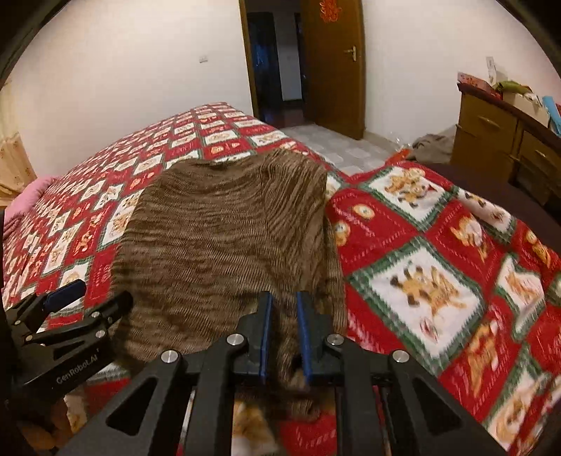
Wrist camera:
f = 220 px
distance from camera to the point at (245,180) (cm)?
20.6 cm.
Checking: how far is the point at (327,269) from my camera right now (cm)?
Depth: 13.6 cm.
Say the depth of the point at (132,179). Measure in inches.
I'd say 15.7 in.
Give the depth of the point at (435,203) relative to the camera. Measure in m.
It's about 0.188 m away.
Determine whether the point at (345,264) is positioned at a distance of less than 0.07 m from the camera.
nope
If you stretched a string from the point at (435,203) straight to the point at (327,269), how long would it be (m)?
roughly 0.158 m
